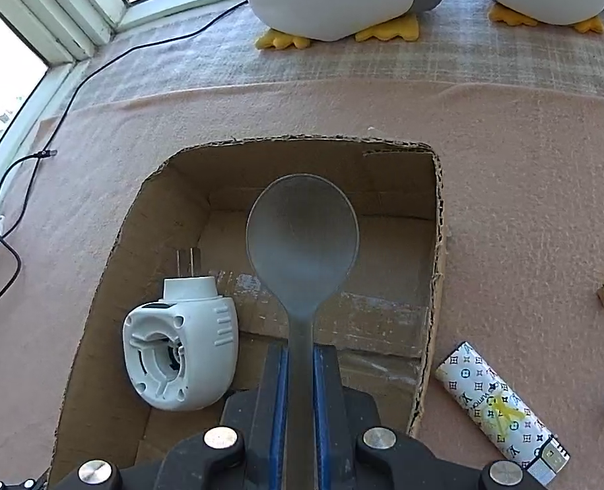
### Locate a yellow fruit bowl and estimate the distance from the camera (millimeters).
Yellow fruit bowl not found.

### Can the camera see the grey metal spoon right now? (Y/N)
Y.

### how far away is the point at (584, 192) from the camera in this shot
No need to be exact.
195 mm.

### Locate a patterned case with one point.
(496, 405)

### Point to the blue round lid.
Not in this picture.

